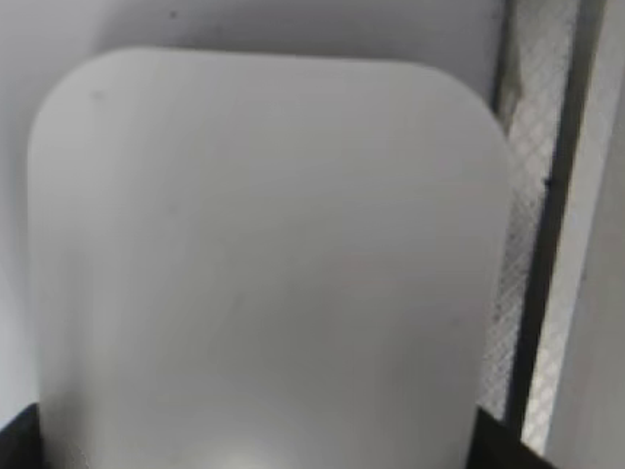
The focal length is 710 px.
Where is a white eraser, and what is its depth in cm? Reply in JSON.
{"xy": [249, 338], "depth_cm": 9.5}
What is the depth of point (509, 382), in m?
0.132
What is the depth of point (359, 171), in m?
0.088
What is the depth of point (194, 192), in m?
0.089
